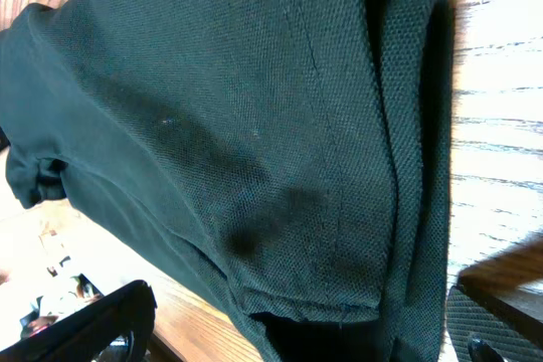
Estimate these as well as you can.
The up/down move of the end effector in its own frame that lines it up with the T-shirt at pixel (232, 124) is 41 millimeters up.
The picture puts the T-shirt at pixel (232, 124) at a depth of 114 millimeters.
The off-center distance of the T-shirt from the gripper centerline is 23 millimeters to the left.
